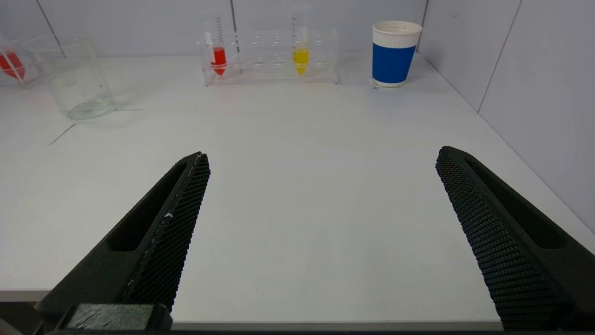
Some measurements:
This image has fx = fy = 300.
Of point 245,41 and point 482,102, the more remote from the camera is point 245,41.
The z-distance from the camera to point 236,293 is 21.9 cm.
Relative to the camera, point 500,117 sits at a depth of 38.4 cm.
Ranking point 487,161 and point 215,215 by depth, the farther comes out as point 487,161.
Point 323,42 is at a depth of 62.2 cm.
